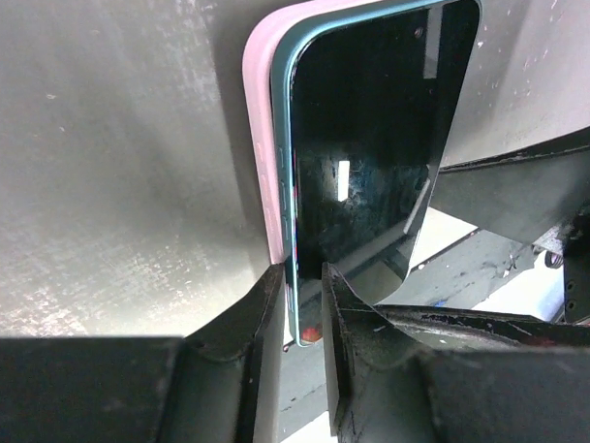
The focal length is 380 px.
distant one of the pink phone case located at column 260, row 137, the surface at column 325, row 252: surface at column 325, row 252
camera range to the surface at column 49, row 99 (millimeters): 85
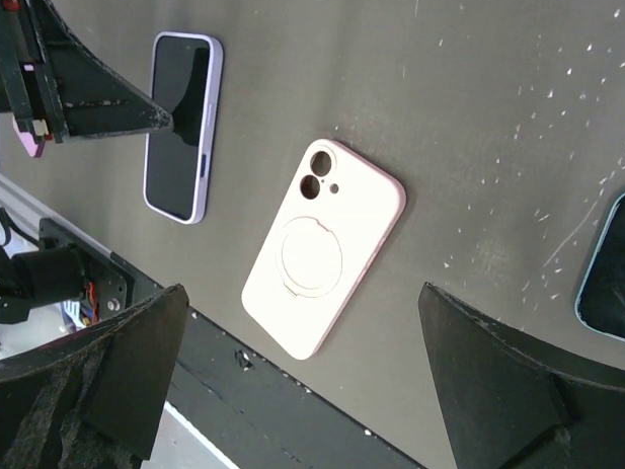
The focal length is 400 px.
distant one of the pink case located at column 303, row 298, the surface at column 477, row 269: pink case located at column 303, row 298
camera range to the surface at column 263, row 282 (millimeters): 300
